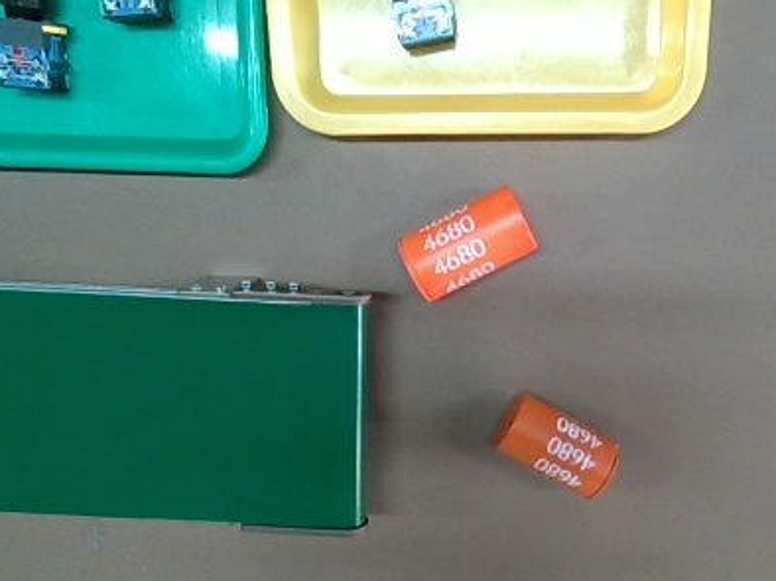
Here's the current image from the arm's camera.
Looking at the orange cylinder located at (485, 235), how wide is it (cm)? 4.5cm
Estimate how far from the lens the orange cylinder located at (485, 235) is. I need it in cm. 48.0cm
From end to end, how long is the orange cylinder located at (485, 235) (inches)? 3.2in
